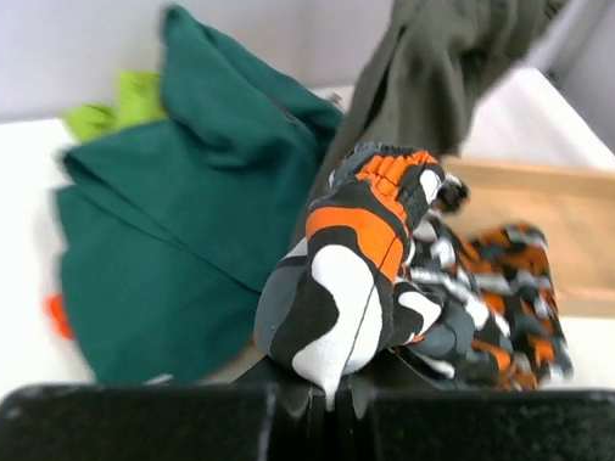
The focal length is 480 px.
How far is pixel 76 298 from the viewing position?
0.488 metres

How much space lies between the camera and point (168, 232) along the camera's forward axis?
497mm

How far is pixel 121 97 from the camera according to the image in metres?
0.619

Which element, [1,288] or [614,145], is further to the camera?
[614,145]

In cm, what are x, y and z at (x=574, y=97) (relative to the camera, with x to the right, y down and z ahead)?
(57.5, -28.8, 98.6)

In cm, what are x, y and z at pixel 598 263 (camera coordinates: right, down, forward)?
(43.2, 4.9, 66.9)

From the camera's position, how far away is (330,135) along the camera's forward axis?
1.722 feet

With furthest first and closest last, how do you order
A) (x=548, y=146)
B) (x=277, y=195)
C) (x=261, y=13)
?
(x=548, y=146) > (x=261, y=13) > (x=277, y=195)

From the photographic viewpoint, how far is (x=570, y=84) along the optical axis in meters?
0.988

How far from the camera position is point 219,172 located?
0.508m

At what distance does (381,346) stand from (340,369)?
1.5 centimetres

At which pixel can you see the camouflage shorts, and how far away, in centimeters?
[353,256], 10.2 centimeters

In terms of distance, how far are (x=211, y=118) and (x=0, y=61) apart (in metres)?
0.384

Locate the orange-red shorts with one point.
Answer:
[57,314]

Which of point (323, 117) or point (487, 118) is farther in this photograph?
point (487, 118)

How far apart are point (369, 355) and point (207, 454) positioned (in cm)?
6.2

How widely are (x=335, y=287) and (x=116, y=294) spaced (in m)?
0.441

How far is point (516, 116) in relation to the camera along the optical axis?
34.31 inches

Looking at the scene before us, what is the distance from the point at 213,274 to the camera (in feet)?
1.598
